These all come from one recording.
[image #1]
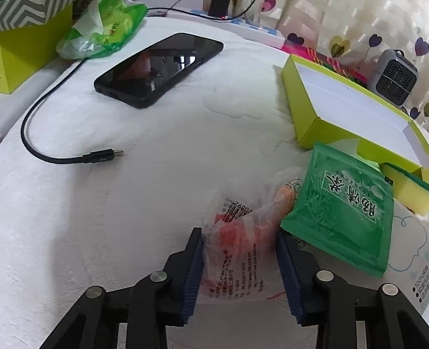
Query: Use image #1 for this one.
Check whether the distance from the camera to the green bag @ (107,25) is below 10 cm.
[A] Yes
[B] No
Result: B
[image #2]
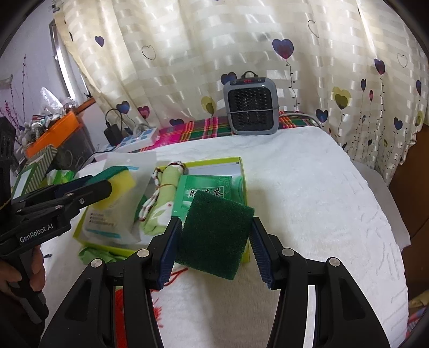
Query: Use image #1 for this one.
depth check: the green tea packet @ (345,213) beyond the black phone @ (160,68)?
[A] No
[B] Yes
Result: A
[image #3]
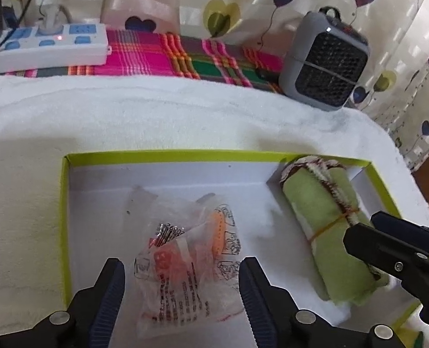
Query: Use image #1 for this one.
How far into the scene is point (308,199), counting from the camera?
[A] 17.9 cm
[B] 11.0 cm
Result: B
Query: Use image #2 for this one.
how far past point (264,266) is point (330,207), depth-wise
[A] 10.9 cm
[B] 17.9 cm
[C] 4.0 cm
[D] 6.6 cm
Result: A
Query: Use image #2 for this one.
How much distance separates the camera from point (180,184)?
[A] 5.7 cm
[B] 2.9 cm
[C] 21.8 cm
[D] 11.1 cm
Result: C
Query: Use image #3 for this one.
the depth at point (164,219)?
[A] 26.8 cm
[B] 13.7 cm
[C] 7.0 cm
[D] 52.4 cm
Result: B
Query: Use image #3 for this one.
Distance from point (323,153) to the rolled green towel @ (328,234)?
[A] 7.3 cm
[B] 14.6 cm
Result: B
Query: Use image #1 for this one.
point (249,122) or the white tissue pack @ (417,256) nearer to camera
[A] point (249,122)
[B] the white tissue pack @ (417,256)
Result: B
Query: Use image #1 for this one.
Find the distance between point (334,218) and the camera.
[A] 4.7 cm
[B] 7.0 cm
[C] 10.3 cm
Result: C
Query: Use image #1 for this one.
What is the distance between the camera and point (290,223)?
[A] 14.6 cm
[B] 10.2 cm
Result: B
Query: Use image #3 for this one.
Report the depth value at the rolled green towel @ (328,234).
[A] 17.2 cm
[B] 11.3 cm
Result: A
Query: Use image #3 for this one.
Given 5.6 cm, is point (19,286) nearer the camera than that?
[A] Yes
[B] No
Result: B
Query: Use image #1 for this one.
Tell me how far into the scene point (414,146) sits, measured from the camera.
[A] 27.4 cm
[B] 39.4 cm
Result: A
